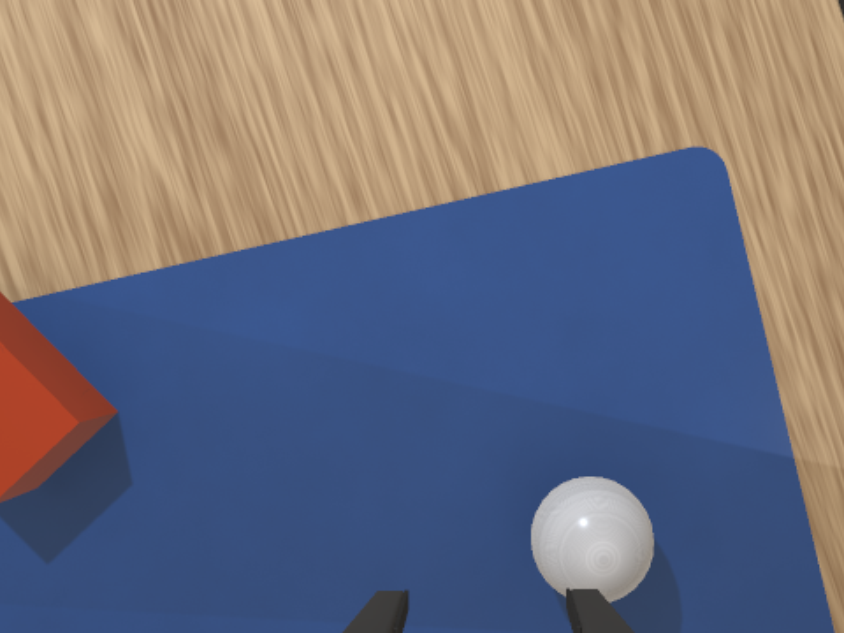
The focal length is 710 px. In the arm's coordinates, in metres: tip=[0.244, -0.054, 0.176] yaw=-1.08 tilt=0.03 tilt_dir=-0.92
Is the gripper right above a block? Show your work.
Block: pixel (6, 396)
Where the gripper would land: (478, 475)
Error right in the picture: about -0.157 m
Error up in the picture: about 0.034 m
Picture right, in the arm's axes = (cos(yaw), sin(yaw)) = (cos(-1.08), sin(-1.08)) = (0.471, -0.882)
Picture up, in the arm's axes = (-sin(yaw), cos(yaw)) = (0.882, 0.471)
Move = error right * picture right + error up * picture up = -0.157 * (0.471, -0.882) + 0.034 * (0.882, 0.471) = (-0.044, 0.154) m
New position = tip + move = (0.244, -0.054) + (-0.044, 0.154) = (0.200, 0.100) m
Distance to move = sqrt((-0.044)^2 + 0.154^2) = 0.160 m
Lined up (within 0.02 m)? 0.160 >= 0.02, so no
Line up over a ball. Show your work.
Ball: pixel (593, 538)
Where the gripper would land: (478, 475)
Error right in the picture: about 0.036 m
Error up in the picture: about -0.013 m
Picture right, in the arm's axes = (cos(yaw), sin(yaw)) = (cos(-1.08), sin(-1.08)) = (0.471, -0.882)
Picture up, in the arm's axes = (-sin(yaw), cos(yaw)) = (0.882, 0.471)
Move = error right * picture right + error up * picture up = 0.036 * (0.471, -0.882) + (-0.013) * (0.882, 0.471) = (0.005, -0.038) m
New position = tip + move = (0.244, -0.054) + (0.005, -0.038) = (0.249, -0.092) m
Distance to move = sqrt(0.005^2 + (-0.038)^2) = 0.038 m
Lined up to begin with (within 0.02 m)? 0.038 >= 0.02, so no
